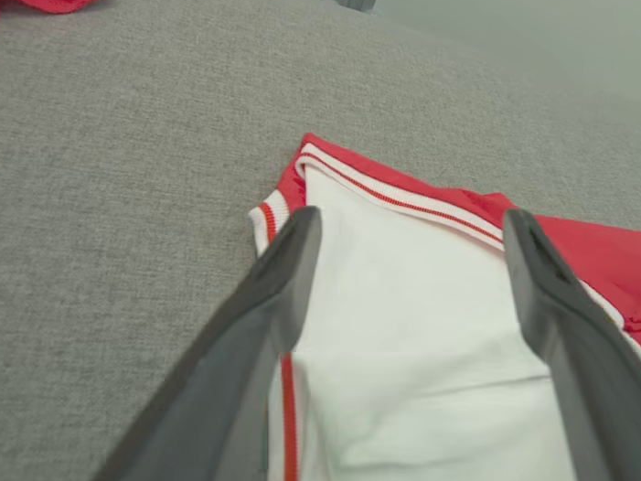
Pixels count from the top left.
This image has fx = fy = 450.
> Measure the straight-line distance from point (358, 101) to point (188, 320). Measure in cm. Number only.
15.5
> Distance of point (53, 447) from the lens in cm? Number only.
13.2
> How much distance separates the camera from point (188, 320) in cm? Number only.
15.7
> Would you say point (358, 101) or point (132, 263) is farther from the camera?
point (358, 101)
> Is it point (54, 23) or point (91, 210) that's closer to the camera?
point (91, 210)
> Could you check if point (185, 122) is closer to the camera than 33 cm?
yep
